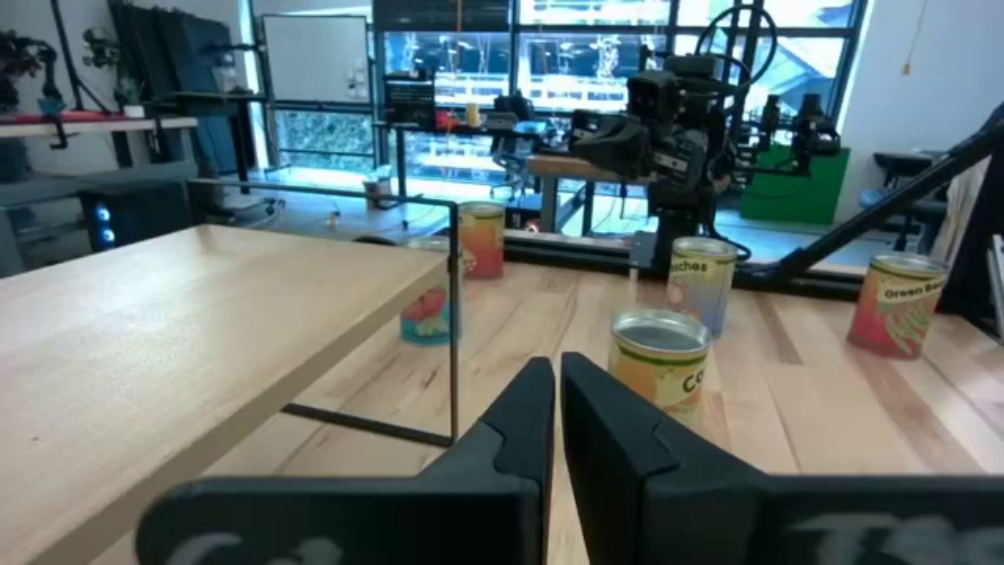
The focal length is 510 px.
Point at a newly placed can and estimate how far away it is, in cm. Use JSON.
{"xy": [904, 280], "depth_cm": 50.5}
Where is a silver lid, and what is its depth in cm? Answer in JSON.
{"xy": [678, 335], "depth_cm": 34.8}
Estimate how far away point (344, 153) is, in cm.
457.6
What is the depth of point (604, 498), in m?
0.075
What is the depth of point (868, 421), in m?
0.425
